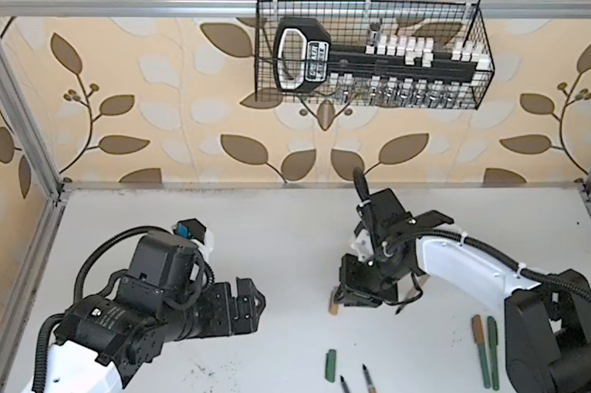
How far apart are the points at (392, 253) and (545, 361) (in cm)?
25.6
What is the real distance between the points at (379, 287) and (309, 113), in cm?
42.3
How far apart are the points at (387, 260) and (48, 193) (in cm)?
84.6
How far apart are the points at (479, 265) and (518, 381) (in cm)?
13.4
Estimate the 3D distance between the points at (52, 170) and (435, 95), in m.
0.832
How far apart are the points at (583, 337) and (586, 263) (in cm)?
58.4
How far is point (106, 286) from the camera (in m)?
0.592
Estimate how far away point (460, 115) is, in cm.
114.3
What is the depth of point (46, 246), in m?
1.172
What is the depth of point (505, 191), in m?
1.235
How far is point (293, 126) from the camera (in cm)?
116.7
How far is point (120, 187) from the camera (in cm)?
126.7
